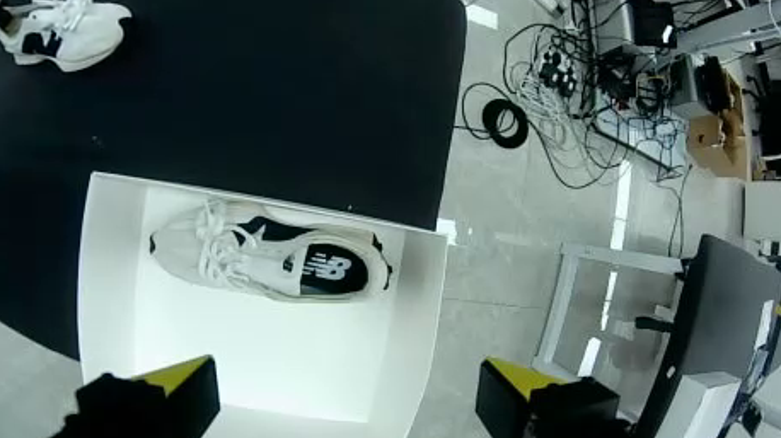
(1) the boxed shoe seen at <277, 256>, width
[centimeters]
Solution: ~8.2 centimeters
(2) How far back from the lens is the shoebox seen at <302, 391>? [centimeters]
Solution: ~48.0 centimeters
